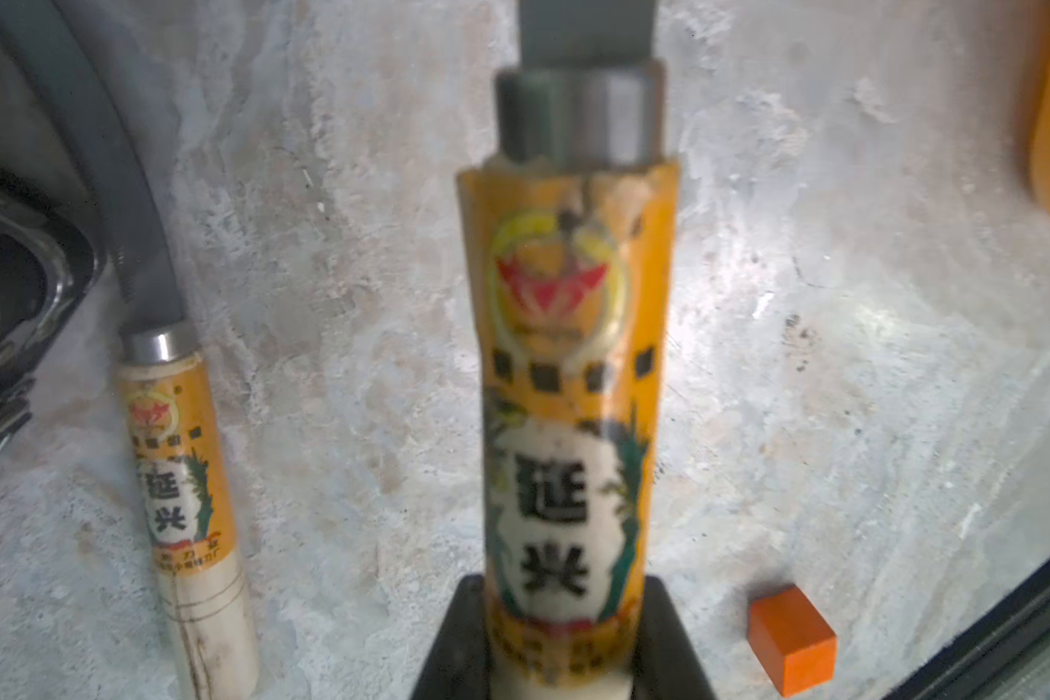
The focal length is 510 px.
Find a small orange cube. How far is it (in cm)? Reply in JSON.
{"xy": [793, 637], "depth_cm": 25.0}
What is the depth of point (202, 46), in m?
0.138
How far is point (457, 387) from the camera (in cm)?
18.7
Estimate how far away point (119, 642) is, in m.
0.189
